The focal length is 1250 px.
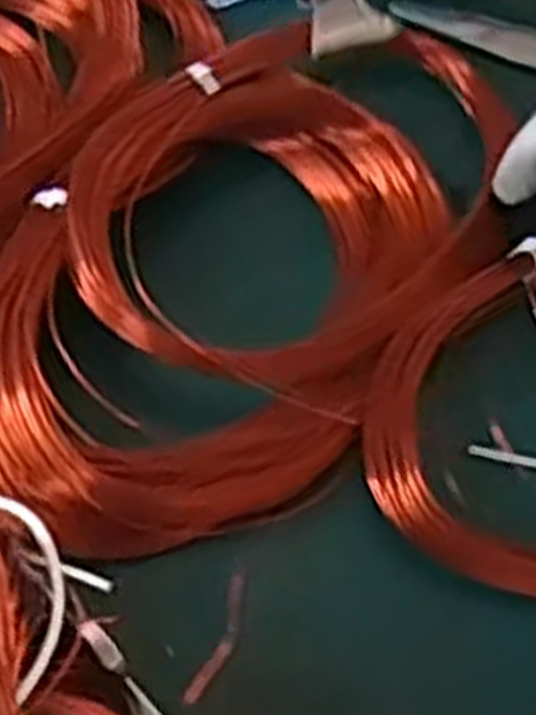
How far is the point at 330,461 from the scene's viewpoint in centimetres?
36.0

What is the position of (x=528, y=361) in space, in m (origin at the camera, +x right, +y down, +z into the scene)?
(0.079, 0.002, 0.381)

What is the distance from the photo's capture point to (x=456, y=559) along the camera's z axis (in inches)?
13.63

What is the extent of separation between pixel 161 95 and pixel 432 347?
0.385 ft

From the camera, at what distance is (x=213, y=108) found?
1.335 feet

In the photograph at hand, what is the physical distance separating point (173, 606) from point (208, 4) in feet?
0.729

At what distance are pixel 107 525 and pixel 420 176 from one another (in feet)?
0.507

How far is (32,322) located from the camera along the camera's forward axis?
1.200 ft

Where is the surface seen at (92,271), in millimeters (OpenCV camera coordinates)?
(-51, -24, 372)

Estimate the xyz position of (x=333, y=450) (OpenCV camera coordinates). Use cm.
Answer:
(1.9, 2.7, 36.1)

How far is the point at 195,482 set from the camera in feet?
1.163

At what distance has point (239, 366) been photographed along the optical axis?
36.9 centimetres

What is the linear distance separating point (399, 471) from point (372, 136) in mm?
115

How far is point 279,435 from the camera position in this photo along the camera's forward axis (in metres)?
0.361

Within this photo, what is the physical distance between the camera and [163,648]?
33.9 centimetres

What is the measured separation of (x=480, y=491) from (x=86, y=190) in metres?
0.147

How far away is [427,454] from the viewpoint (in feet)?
1.192

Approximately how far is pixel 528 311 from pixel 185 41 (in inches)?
5.99
